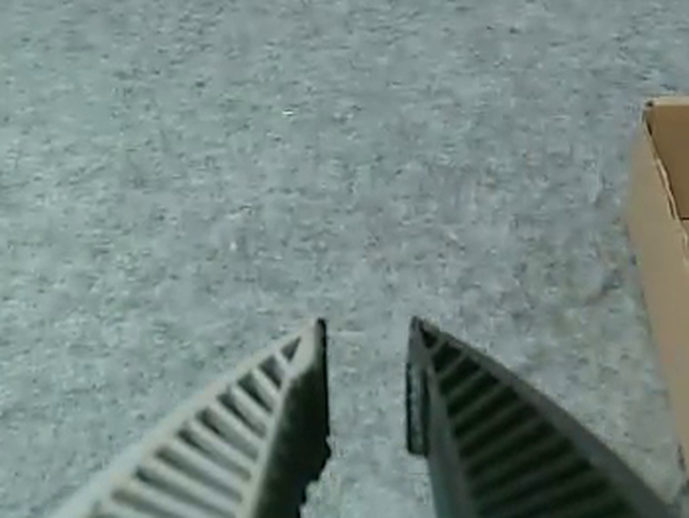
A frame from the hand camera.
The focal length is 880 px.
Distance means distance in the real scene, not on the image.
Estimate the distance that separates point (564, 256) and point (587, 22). 6.3 inches
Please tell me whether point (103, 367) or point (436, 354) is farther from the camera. point (103, 367)
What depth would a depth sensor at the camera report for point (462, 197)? 13.3 inches
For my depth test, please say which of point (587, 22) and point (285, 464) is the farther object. point (587, 22)
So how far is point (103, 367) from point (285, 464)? 8.0 inches
